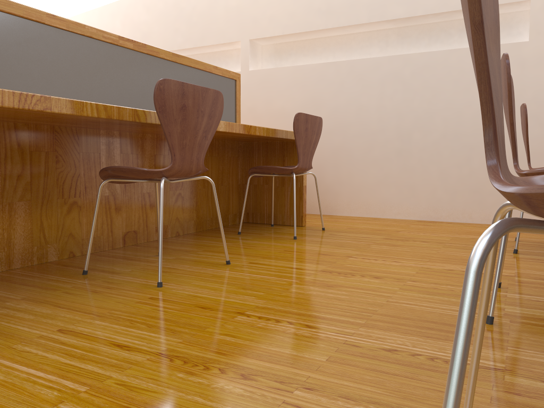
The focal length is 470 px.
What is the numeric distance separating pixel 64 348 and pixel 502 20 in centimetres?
347

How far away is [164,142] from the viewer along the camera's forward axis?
2.53 metres

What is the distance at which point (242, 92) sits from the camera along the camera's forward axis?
4098 millimetres

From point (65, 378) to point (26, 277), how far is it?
0.93m

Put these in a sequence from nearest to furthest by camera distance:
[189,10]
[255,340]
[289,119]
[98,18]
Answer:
[255,340], [289,119], [189,10], [98,18]

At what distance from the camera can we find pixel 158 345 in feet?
3.46

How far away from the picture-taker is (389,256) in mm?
2079

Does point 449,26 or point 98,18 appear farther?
point 98,18

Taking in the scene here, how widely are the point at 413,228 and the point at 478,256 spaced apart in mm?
2775

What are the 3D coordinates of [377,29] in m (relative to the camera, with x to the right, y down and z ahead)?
(0.84, -1.38, 3.71)

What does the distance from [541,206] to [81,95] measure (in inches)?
82.7

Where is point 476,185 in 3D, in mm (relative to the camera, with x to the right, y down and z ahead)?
(1419, -127, 3264)

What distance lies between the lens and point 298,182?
3060 mm

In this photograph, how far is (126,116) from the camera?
1.68 m

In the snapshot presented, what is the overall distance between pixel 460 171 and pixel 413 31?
3.80ft

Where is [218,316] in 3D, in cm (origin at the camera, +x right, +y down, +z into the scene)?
(-14, 30, 126)

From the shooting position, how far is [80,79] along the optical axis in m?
2.09

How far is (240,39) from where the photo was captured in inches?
160

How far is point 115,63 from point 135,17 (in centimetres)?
268

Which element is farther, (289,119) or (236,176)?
(289,119)

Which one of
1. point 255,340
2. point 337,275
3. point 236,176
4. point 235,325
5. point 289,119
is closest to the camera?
point 255,340

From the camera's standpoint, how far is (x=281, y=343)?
1.07m

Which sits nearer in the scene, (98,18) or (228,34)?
(228,34)
